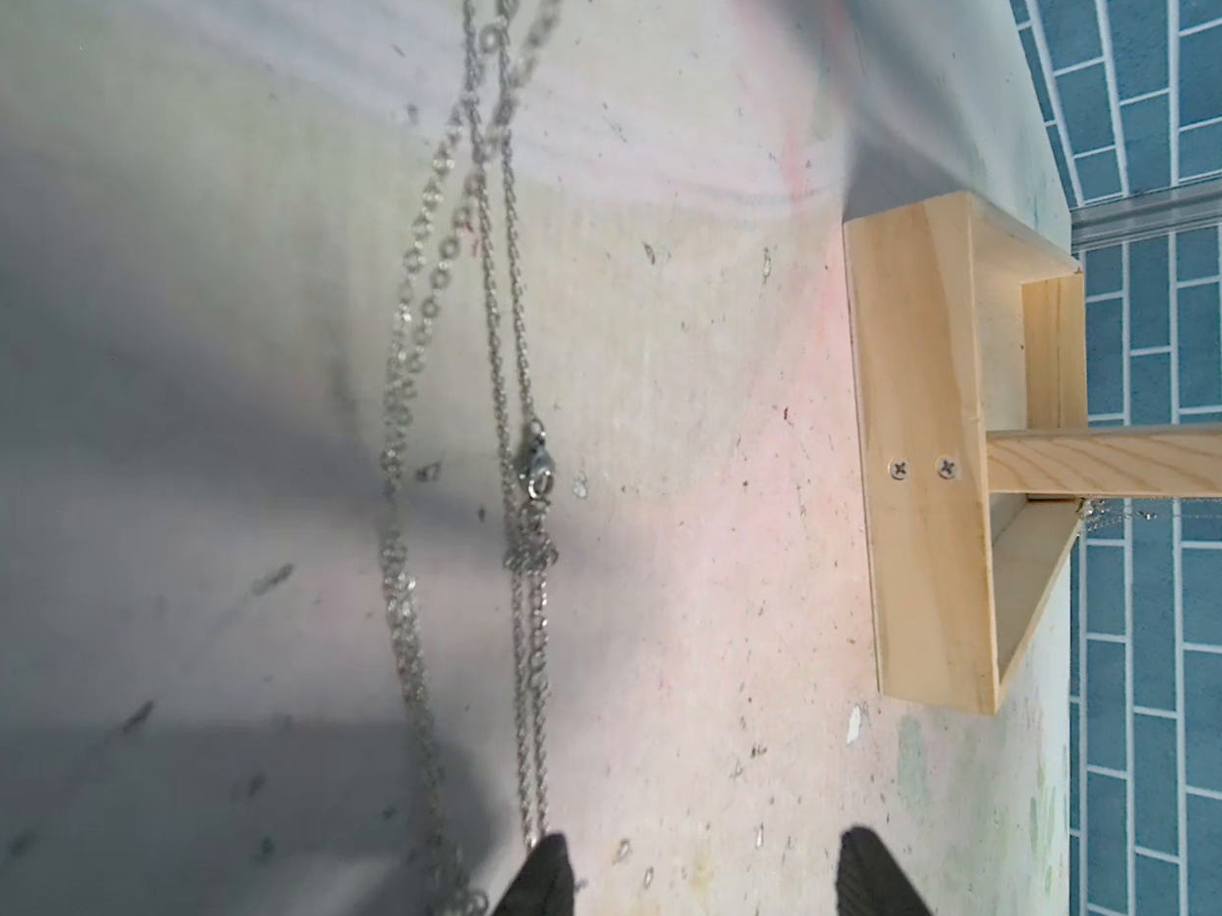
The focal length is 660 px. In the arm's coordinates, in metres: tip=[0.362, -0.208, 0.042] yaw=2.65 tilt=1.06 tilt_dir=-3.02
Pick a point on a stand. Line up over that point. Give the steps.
Stand: at (917, 468)
Going straight down, the gripper lands at: (563, 791)
Error right in the picture ≈ 0.129 m
Error up in the picture ≈ 0.056 m
Picture right, in the arm's axes = (cos(yaw), sin(yaw)) = (cos(2.65), sin(2.65)) = (-0.882, 0.472)
Picture up, in the arm's axes = (-sin(yaw), cos(yaw)) = (-0.472, -0.882)
Move = error right · picture right + error up · picture up = 0.129 · (-0.882, 0.472) + 0.056 · (-0.472, -0.882) = (-0.140, 0.011) m
Target = tip + move = (0.362, -0.208) + (-0.140, 0.011) = (0.222, -0.197) m
Length of the move = √((-0.140)² + 0.011²) = 0.140 m
Lined up before moving (within 0.02 m)? 0.140 ≥ 0.02, so no
